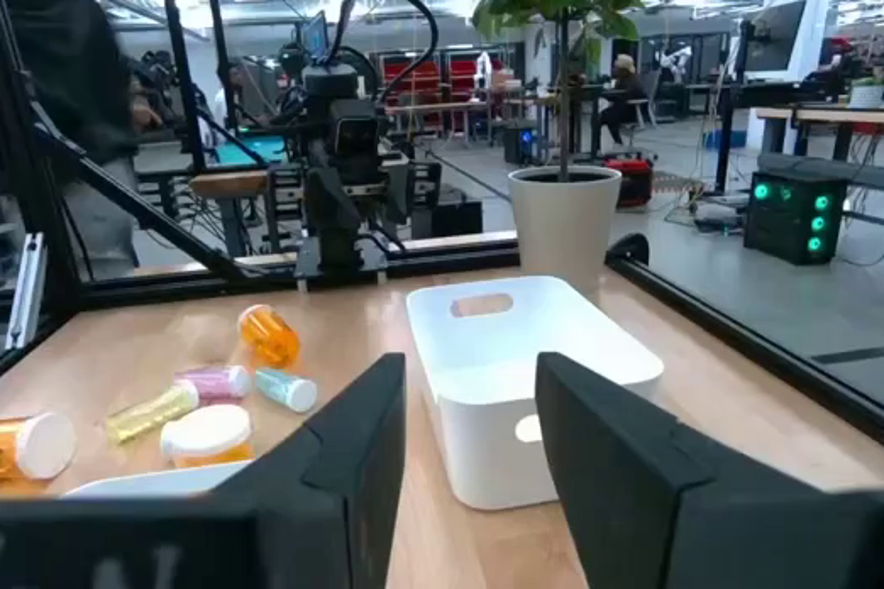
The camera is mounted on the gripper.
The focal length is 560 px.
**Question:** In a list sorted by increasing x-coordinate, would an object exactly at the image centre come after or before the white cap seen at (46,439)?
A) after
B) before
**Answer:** A

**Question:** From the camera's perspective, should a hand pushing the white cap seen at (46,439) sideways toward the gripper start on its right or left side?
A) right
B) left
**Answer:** B

